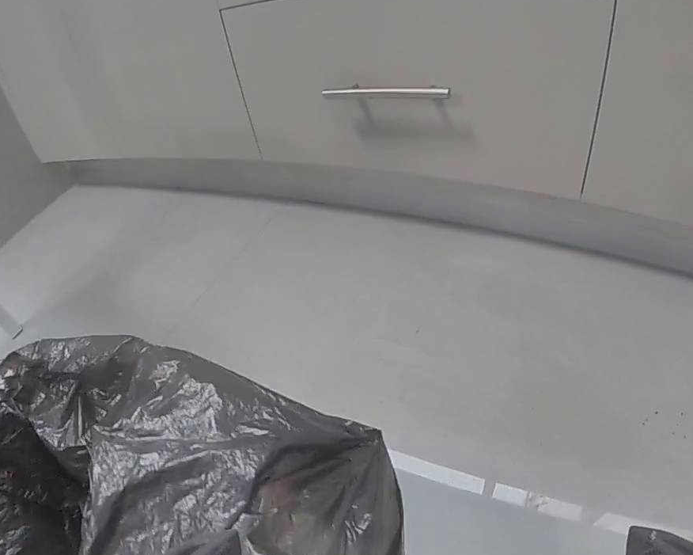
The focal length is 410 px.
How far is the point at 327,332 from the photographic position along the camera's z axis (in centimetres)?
49.9

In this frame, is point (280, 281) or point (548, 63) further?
point (280, 281)

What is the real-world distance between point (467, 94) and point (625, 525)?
45.5cm

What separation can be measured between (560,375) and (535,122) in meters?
0.27

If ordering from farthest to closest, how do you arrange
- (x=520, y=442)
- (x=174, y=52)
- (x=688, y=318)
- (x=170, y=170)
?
(x=170, y=170), (x=174, y=52), (x=688, y=318), (x=520, y=442)

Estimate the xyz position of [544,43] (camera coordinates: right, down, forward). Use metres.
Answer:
(0.179, -0.230, 0.339)

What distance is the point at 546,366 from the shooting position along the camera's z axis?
39.8 centimetres

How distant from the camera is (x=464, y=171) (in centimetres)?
47.9

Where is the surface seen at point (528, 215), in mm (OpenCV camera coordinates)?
(247, -90, 529)

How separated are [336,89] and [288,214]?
0.27 meters

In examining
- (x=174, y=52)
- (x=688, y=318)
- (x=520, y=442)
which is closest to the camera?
(x=520, y=442)

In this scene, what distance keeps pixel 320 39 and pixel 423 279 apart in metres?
0.32

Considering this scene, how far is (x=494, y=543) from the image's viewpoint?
0.925ft

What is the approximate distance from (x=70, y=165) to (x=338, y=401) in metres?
1.08

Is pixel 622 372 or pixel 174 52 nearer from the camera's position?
pixel 622 372

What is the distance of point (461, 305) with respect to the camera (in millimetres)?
489

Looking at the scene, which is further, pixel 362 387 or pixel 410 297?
pixel 410 297

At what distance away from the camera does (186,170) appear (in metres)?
0.83

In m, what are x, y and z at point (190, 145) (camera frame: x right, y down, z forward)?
(-0.267, -0.225, 0.682)

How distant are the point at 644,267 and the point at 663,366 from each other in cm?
17.3

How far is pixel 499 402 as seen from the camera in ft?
1.25

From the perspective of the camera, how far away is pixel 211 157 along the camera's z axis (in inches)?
26.72

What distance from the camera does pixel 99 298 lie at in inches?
26.07
